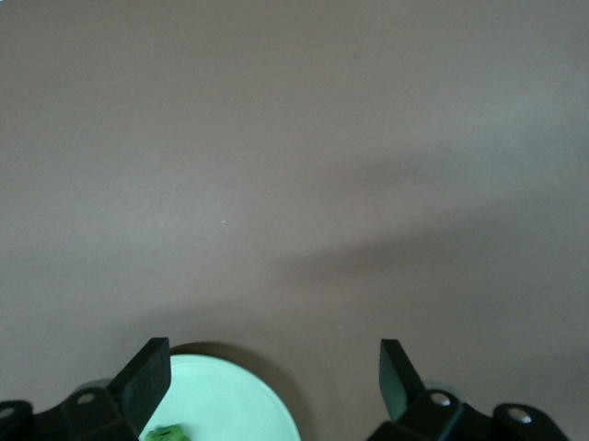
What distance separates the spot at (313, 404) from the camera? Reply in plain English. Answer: It's 33.6 centimeters away.
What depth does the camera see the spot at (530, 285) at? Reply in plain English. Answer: About 32.1 centimeters from the camera.
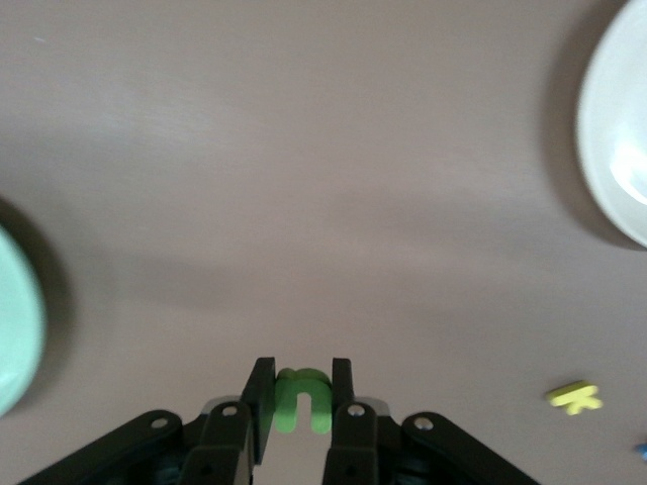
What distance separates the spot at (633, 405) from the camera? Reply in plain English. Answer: It's 31.7 centimeters away.
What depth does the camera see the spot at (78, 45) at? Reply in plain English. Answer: About 26.5 centimeters from the camera.
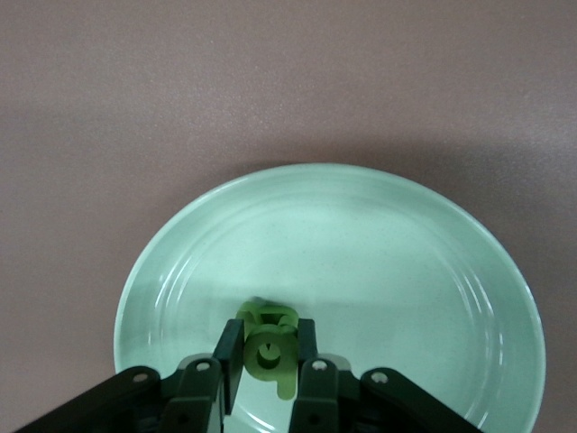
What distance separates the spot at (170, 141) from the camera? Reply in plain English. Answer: It's 17.1 centimeters away.
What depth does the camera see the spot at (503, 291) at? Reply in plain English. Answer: About 15.2 centimeters from the camera.
